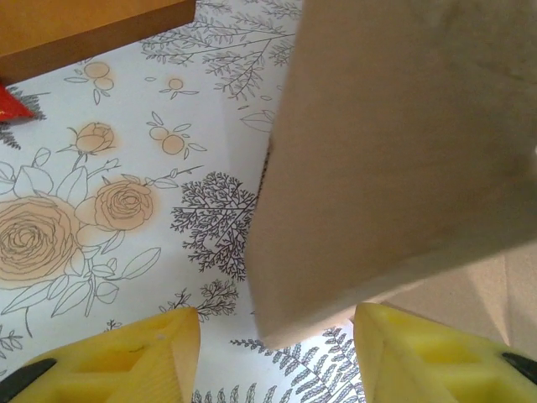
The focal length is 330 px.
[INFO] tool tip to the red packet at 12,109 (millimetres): 158
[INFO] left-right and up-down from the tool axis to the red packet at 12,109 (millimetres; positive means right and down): -125, -44
